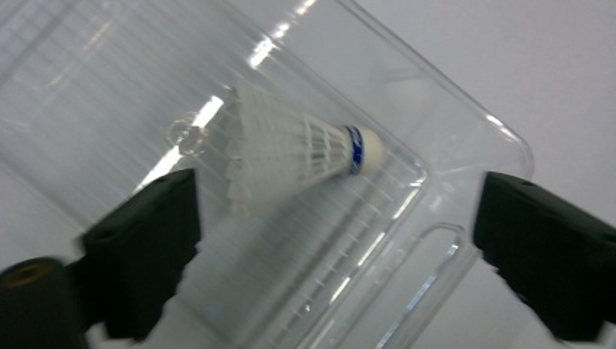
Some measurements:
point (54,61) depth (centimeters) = 17.6
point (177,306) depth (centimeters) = 17.4
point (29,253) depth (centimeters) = 17.0
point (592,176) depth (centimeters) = 19.3
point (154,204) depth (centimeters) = 7.3
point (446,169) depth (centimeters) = 18.8
